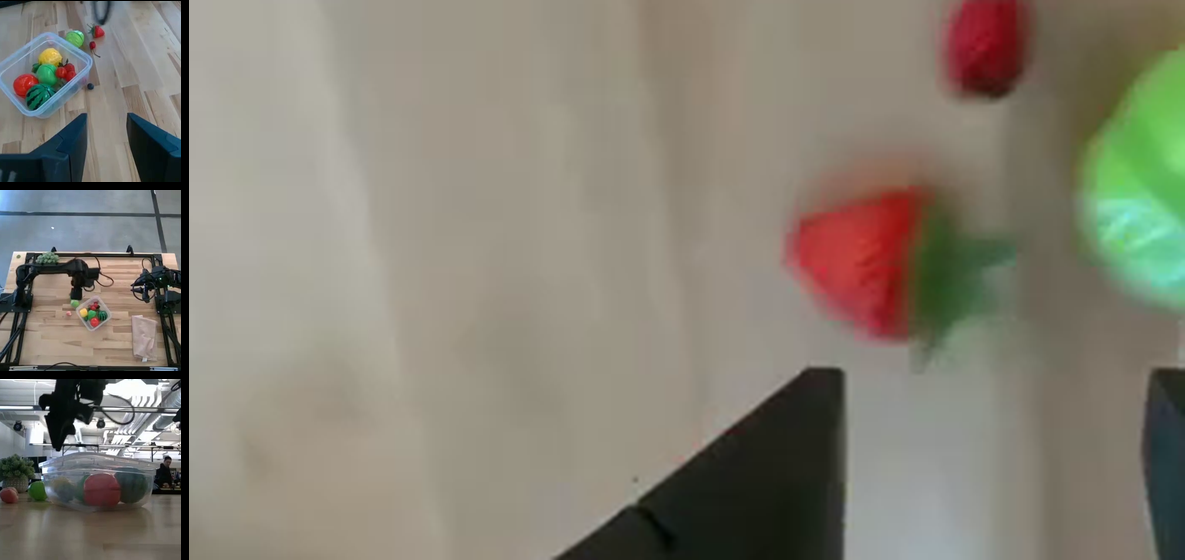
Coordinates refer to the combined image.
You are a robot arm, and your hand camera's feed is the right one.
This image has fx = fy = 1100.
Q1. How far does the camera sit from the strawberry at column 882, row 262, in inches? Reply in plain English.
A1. Looking through the camera, the strawberry at column 882, row 262 is about 8.4 inches away.

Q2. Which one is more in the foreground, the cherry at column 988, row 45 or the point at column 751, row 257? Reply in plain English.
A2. From the camera's viewpoint, the closer of the cherry at column 988, row 45 and the point at column 751, row 257 is the cherry at column 988, row 45.

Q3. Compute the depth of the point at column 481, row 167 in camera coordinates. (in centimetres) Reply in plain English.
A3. Seen from the camera, the point at column 481, row 167 lies at a depth of 24.6 centimetres.

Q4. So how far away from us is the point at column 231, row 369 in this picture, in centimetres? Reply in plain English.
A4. The camera sees the point at column 231, row 369 at a depth of 28.4 centimetres.

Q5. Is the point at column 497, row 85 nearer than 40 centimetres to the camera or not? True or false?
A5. true

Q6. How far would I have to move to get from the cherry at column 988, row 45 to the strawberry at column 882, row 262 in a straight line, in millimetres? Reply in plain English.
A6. The estimated distance from the strawberry at column 882, row 262 to the cherry at column 988, row 45 is 47 millimetres.

